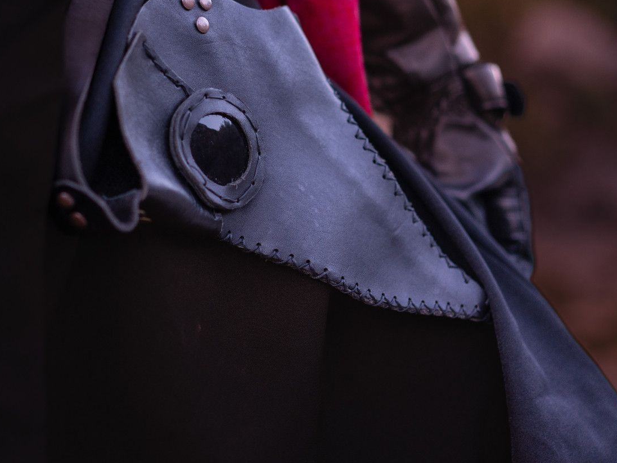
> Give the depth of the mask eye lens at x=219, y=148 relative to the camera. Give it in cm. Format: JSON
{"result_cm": 76.7}
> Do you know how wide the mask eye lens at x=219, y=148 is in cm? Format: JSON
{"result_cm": 4.6}
